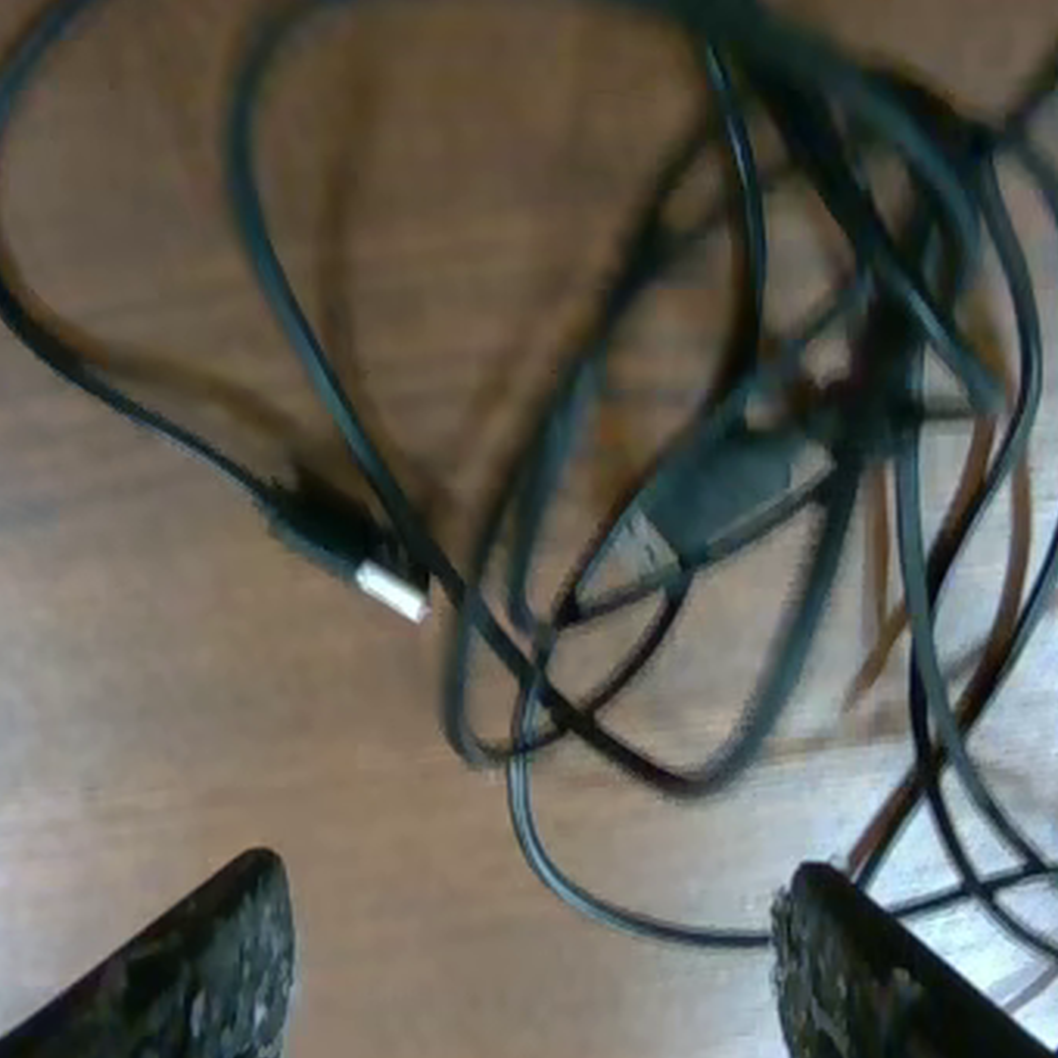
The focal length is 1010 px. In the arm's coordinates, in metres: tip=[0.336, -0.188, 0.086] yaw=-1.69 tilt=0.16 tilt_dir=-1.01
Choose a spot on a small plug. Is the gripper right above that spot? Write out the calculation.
Small plug: pixel (378, 577)
Going straight down, the gripper lands at: (489, 555)
Offset right in the picture ≈ -0.019 m
Offset up in the picture ≈ 0.001 m
Picture right, in the arm's axes = (cos(yaw), sin(yaw)) = (cos(-1.69), sin(-1.69)) = (-0.119, -0.993)
Picture up, in the arm's axes = (-sin(yaw), cos(yaw)) = (0.993, -0.119)
Move = offset right × picture right + offset up × picture up = -0.019 × (-0.119, -0.993) + 0.001 × (0.993, -0.119) = (0.003, 0.019) m
Goal = tip + move = (0.336, -0.188) + (0.003, 0.019) = (0.339, -0.169) m
Length of the move = √(0.003² + 0.019²) = 0.019 m
Lined up (within 0.02 m)? 0.019 < 0.02, so yes
